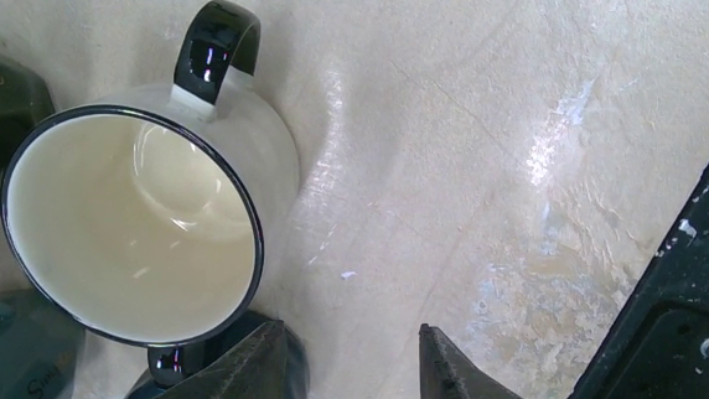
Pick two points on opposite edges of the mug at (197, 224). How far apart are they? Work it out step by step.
True size ≈ 7.7 cm
Edges: (107, 98), (251, 300)
Apparent size = √((251 − 107)² + (300 − 98)²) = 248 px
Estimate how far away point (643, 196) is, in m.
0.250
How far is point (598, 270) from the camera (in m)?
0.269
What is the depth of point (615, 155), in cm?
24.2
